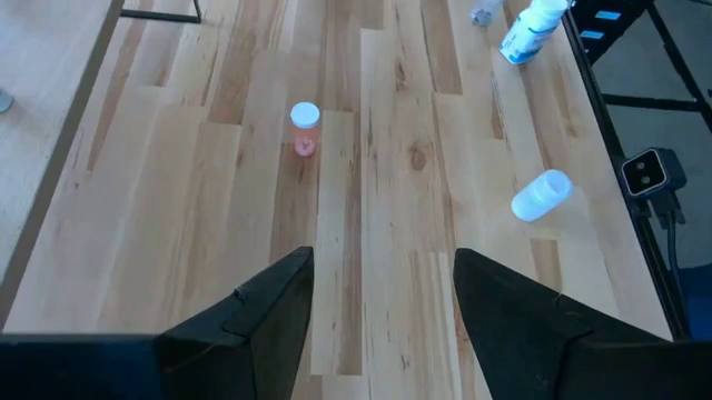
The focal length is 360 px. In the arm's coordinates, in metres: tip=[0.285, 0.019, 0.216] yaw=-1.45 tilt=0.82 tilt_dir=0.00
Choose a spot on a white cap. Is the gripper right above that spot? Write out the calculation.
White cap: at (305, 111)
Spot straight below the gripper: (338, 343)
Offset right in the picture ≈ -0.041 m
Offset up in the picture ≈ 0.197 m
Picture right, in the arm's axes = (cos(yaw), sin(yaw)) = (cos(-1.45), sin(-1.45)) = (0.121, -0.993)
Picture up, in the arm's axes = (-sin(yaw), cos(yaw)) = (0.993, 0.121)
Move = offset right × picture right + offset up × picture up = -0.041 × (0.121, -0.993) + 0.197 × (0.993, 0.121) = (0.191, 0.065) m
New position = tip + move = (0.285, 0.019) + (0.191, 0.065) = (0.476, 0.084) m
Distance to move = √(0.191² + 0.065²) = 0.202 m
Lined up (within 0.02 m)? 0.202 ≥ 0.02, so no
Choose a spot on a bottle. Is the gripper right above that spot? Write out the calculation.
Bottle: at (550, 189)
Spot straight below the gripper: (338, 343)
Offset right in the picture ≈ 0.196 m
Offset up in the picture ≈ 0.133 m
Picture right, in the arm's axes = (cos(yaw), sin(yaw)) = (cos(-1.45), sin(-1.45)) = (0.121, -0.993)
Picture up, in the arm's axes = (-sin(yaw), cos(yaw)) = (0.993, 0.121)
Move = offset right × picture right + offset up × picture up = 0.196 × (0.121, -0.993) + 0.133 × (0.993, 0.121) = (0.156, -0.179) m
New position = tip + move = (0.285, 0.019) + (0.156, -0.179) = (0.441, -0.160) m
Distance to move = √(0.156² + (-0.179)²) = 0.237 m
Lined up (within 0.02 m)? 0.237 ≥ 0.02, so no
